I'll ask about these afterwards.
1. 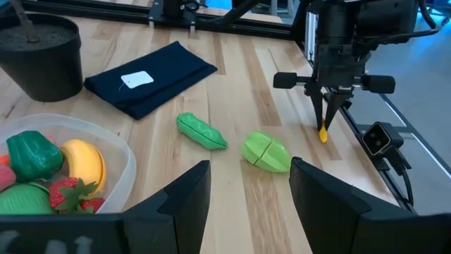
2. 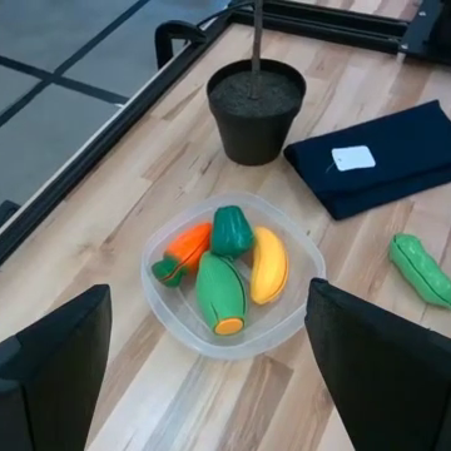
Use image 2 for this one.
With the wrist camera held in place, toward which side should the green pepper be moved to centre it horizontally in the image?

left

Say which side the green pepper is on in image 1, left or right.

left

